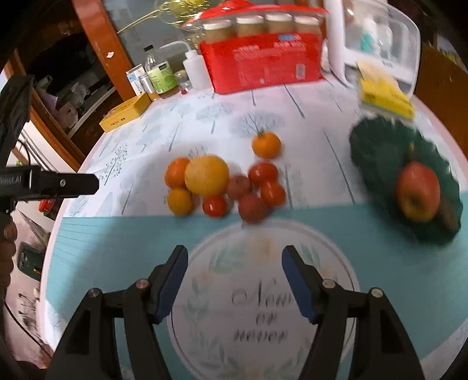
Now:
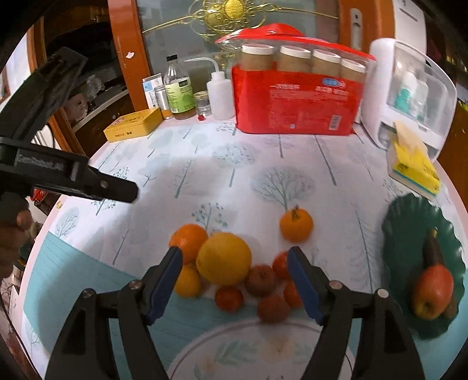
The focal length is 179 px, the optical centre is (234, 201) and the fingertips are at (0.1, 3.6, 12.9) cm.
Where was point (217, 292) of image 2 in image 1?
[204, 203]
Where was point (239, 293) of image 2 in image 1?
[223, 201]
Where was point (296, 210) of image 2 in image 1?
[262, 132]
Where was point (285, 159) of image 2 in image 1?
[257, 106]
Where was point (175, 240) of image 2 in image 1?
[168, 171]
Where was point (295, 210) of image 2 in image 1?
[261, 132]
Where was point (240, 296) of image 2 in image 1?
[224, 204]
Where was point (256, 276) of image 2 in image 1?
[234, 183]
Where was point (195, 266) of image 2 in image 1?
[185, 186]
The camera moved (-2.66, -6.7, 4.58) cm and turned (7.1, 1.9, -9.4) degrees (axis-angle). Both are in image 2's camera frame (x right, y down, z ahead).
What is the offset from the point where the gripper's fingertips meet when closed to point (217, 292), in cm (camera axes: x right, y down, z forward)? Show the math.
In image 1: (204, 203)
Lens distortion: too large to triangulate
Depth ≈ 15.4 cm
Right of the camera ≈ -1.6 cm
Down from the camera ≈ 8.7 cm
From the fingertips = (right, down, depth) - fingertips = (-1.6, 8.7, 15.4) - (0.1, 3.6, 12.9) = (-1.7, 5.1, 2.5) cm
Is that point where the fingertips would close? no
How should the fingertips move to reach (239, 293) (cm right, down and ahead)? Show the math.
In image 1: (223, 201)
Lens distortion: too large to triangulate
Depth ≈ 15.3 cm
Right of the camera ≈ 0.5 cm
Down from the camera ≈ 8.8 cm
From the fingertips = (right, down, depth) - fingertips = (0.5, 8.8, 15.3) - (0.1, 3.6, 12.9) = (0.4, 5.2, 2.4) cm
Is that point where the fingertips would close? no
